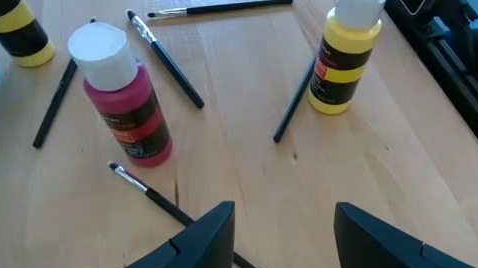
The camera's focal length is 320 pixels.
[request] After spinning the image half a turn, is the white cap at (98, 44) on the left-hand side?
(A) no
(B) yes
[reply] A
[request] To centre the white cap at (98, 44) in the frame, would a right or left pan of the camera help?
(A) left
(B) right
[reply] A
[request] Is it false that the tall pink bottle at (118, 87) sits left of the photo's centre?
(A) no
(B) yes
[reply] A
